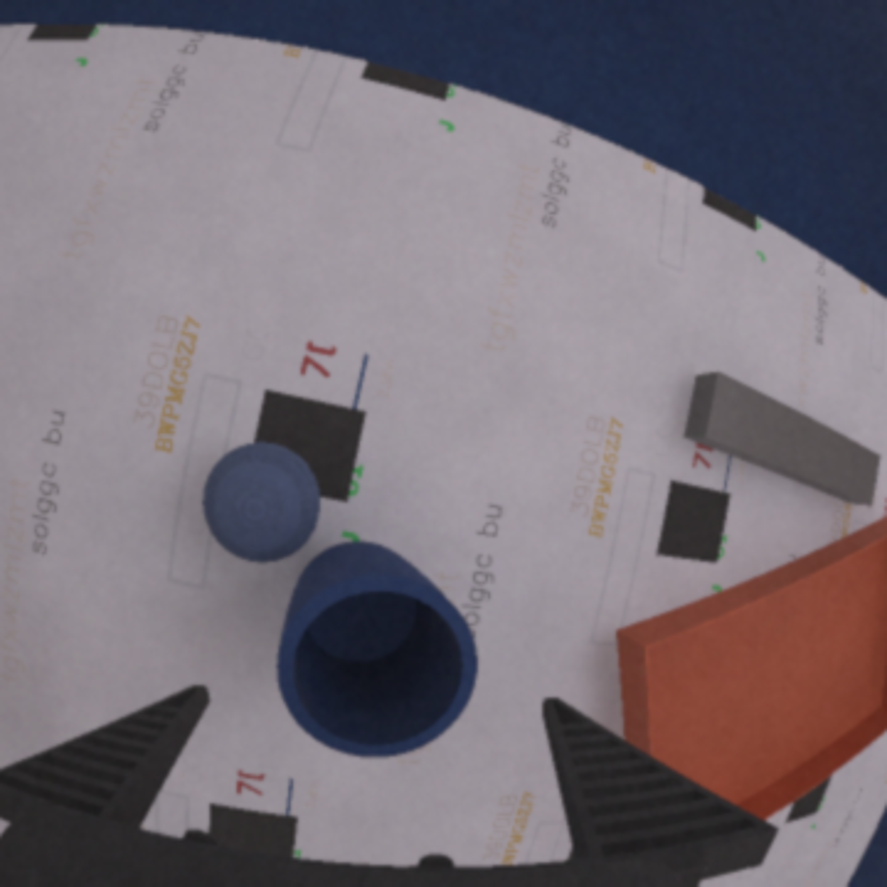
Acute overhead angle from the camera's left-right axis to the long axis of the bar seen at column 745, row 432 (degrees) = 16
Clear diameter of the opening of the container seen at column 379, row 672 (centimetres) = 5
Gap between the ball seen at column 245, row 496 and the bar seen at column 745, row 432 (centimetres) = 17
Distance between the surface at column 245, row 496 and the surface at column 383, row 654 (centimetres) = 9
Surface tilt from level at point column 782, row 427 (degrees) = 0
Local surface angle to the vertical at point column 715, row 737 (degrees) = 90
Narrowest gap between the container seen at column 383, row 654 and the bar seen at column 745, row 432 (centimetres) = 14
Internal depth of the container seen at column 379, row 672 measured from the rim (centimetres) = 6
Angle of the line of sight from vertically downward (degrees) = 13
